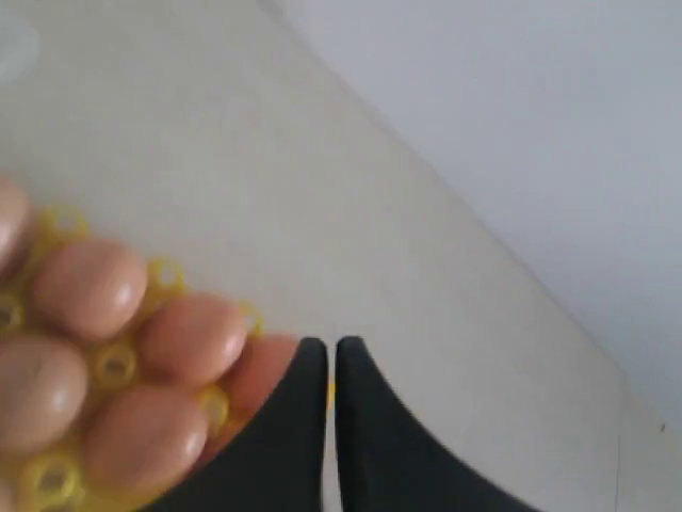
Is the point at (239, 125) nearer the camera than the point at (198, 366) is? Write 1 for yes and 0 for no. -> 0
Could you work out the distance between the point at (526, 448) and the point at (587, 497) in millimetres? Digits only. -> 106
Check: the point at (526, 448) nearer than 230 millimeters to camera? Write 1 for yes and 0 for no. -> 0
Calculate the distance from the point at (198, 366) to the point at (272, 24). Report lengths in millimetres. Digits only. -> 289
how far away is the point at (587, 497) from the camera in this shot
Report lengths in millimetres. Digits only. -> 498
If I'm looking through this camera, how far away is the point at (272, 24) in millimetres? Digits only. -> 408
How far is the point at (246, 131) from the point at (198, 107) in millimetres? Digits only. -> 35
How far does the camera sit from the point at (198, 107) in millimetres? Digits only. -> 337
